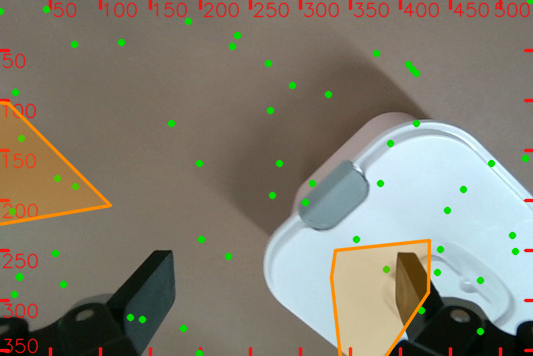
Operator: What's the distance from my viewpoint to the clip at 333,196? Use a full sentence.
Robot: In this image, the depth of the clip at 333,196 is roughly 318mm.
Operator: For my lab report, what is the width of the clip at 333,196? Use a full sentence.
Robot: Width-wise, the clip at 333,196 comes in at 36mm.
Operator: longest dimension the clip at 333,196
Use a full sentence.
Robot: The overall length of the clip at 333,196 works out to 67mm.
